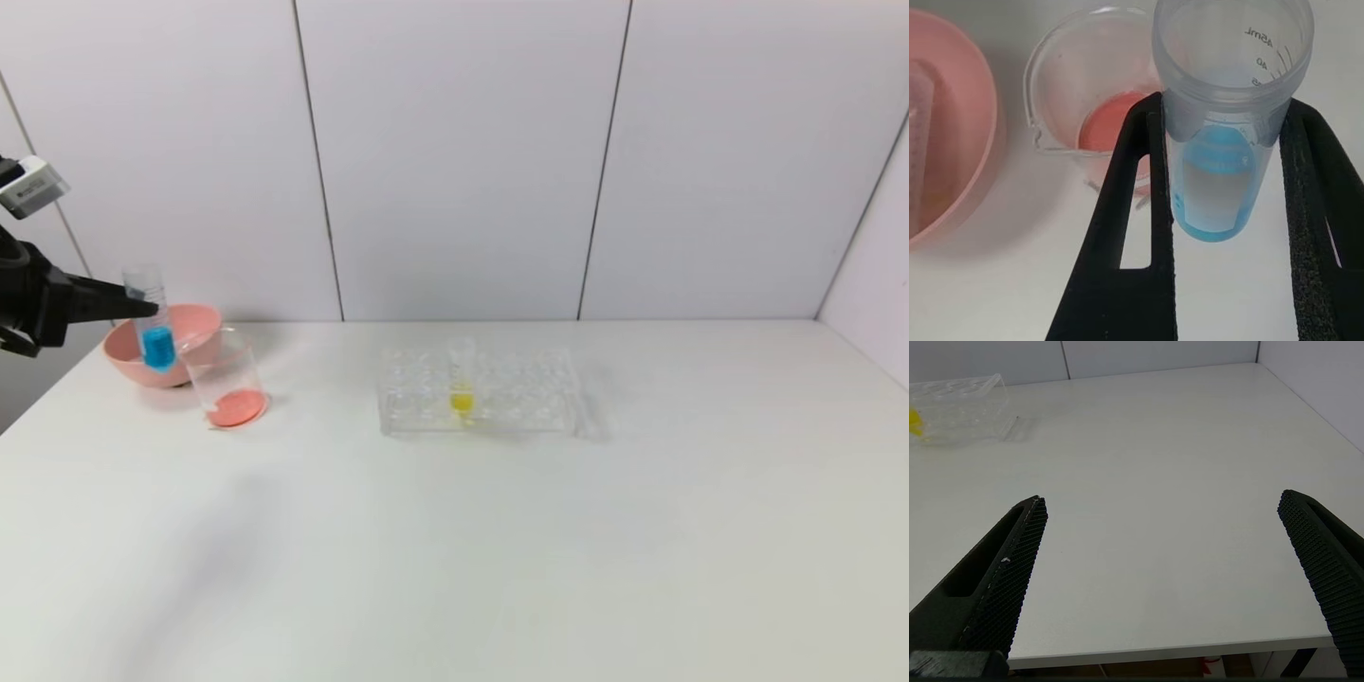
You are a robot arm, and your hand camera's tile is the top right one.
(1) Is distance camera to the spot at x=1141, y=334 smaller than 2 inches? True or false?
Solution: False
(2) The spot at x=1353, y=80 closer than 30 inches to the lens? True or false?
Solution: True
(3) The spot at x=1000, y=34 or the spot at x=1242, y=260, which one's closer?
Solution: spot at x=1242, y=260
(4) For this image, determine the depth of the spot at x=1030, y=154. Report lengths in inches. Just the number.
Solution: 14
